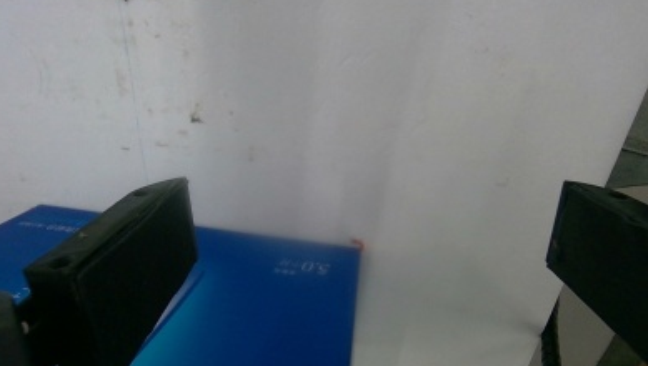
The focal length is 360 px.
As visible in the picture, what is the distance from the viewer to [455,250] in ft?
0.800

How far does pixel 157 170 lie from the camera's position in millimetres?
250

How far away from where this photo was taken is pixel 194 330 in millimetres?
186

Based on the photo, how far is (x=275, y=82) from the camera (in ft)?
0.703

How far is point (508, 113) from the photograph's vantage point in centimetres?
20.3

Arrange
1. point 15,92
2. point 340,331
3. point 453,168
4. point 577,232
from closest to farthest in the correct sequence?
1. point 577,232
2. point 340,331
3. point 453,168
4. point 15,92

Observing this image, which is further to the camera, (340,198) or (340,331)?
(340,198)

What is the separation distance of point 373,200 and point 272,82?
0.321ft

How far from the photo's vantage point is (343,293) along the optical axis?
0.212m

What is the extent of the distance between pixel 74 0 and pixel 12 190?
0.155 meters

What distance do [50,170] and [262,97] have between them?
170 millimetres

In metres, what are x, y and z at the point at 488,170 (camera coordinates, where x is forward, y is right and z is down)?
(0.218, 0.101, -0.008)

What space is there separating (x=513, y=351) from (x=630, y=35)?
227 millimetres

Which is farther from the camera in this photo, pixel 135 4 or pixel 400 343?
pixel 400 343

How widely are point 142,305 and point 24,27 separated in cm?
23.9

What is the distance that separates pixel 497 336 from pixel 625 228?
24.3cm

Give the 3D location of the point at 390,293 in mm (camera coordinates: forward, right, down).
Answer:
(266, 49, 82)

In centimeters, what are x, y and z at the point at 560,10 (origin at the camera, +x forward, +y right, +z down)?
(17.9, 12.1, -8.8)

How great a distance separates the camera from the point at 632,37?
0.588 feet

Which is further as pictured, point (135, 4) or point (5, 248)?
point (5, 248)

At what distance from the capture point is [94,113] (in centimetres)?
23.9

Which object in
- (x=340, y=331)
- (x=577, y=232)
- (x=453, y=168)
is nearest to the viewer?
(x=577, y=232)

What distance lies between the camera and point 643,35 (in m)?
0.178
